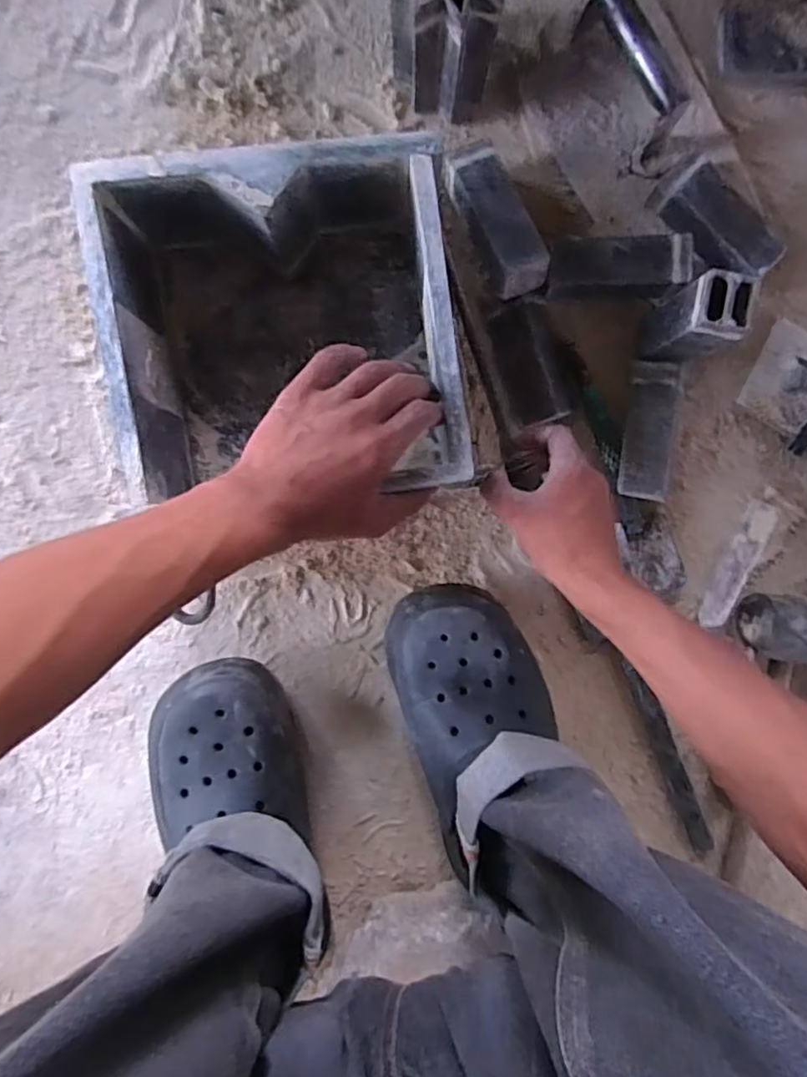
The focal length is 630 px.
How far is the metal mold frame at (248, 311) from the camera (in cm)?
46.5
